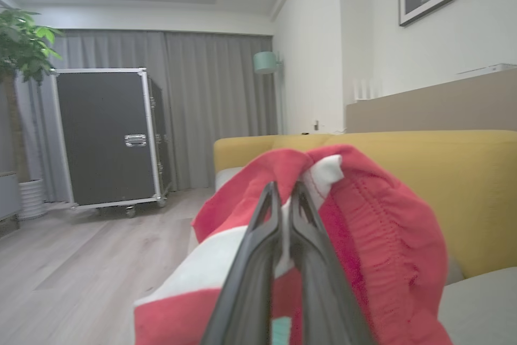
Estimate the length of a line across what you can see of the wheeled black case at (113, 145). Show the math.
Actual span ≈ 115.8 cm
Endpoints: (105, 69), (120, 205)
Span in pixels = √((120 − 105)² + (205 − 69)²) = 137 px
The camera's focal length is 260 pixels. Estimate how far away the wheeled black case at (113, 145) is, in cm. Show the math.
Distance = focal length × actual span / span in pixels = 260 × 115.8 / 137 = 219.8 cm
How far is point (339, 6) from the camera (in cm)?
188.1
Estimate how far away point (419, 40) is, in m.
1.56
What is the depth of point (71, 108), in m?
2.07
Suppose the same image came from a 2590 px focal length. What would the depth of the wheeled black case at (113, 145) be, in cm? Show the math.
Distance = focal length × actual span / span in pixels = 2590 × 115.8 / 137 = 2189.2 cm
